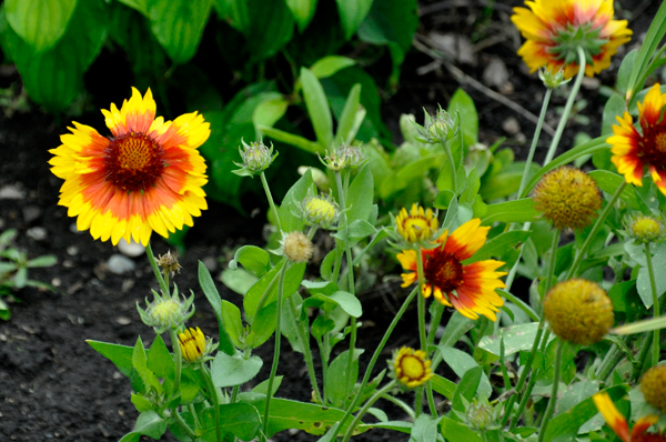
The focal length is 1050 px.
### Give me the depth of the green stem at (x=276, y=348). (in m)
0.493 m

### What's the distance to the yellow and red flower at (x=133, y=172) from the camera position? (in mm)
512 mm

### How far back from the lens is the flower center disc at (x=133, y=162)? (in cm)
51.1 cm

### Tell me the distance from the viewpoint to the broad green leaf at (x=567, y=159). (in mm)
557 mm

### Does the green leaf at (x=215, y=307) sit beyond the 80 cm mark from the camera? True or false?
false

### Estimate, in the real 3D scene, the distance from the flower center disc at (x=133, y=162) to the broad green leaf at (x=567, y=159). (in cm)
22.6 cm

